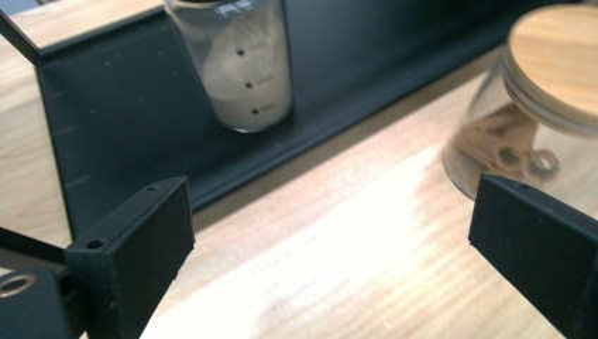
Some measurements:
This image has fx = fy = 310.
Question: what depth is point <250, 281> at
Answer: 15.3 cm

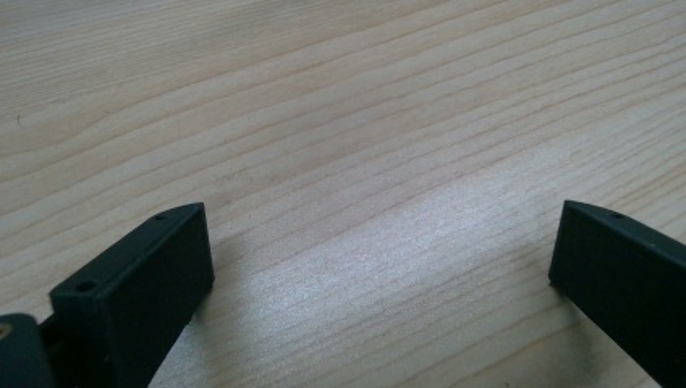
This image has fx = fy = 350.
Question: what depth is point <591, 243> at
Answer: 7.7 cm

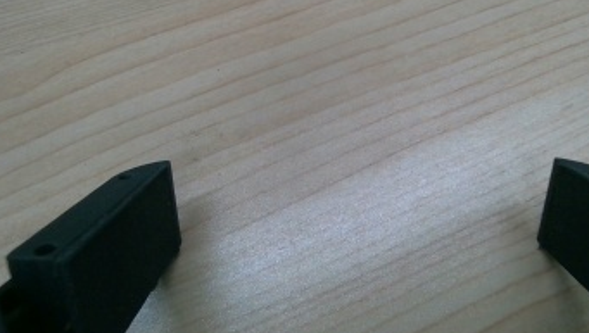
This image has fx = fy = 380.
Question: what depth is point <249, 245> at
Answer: 10.6 cm

